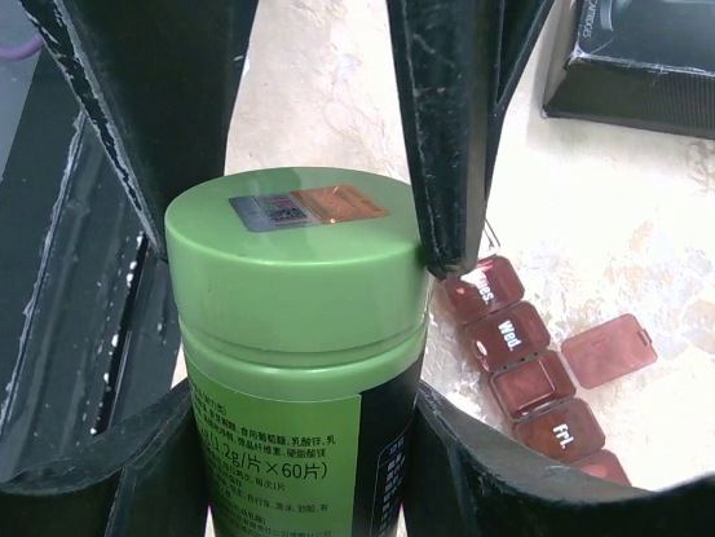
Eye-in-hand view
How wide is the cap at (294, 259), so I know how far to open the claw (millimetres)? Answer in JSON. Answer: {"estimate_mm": 41}
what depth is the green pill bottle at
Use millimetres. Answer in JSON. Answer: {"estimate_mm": 75}
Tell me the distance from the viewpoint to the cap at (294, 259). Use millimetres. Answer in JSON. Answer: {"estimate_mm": 75}
